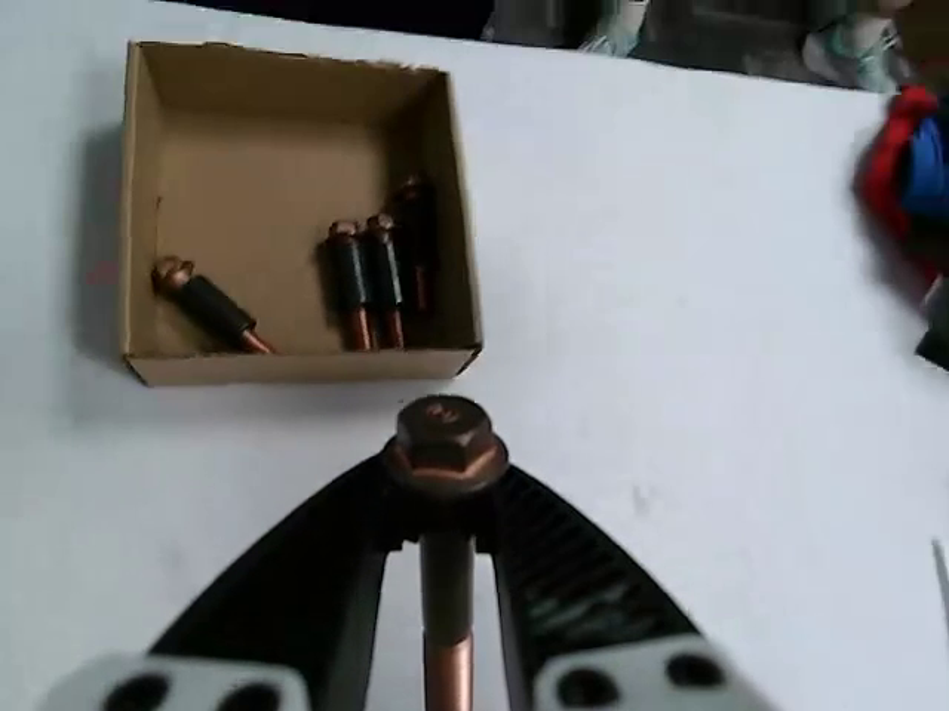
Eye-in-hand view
<question>Before the grasp: does the cardboard box at <452, 194> fit within a 80 mm grip aperture?</question>
<answer>No</answer>
<question>What's the camera depth reading for the cardboard box at <452, 194>?</question>
<answer>336 mm</answer>
<question>Which sits closer to the camera, the sleeved bolt at <206, 302> or the copper bolt at <444, 445>, in this frame?</question>
<answer>The copper bolt</answer>
